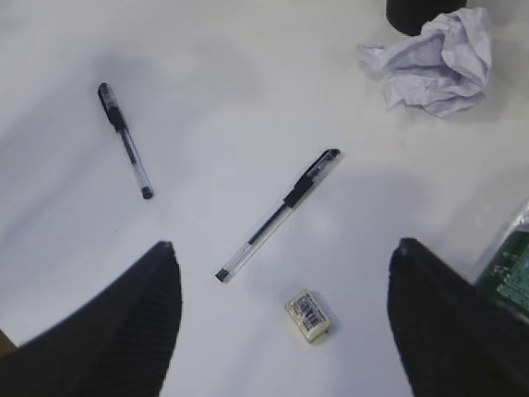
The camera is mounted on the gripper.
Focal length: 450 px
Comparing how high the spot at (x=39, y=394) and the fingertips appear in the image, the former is lower.
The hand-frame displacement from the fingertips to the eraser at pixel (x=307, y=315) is 22 millimeters to the right, 170 millimeters down and 156 millimeters forward.
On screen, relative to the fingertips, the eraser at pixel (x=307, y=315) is lower.
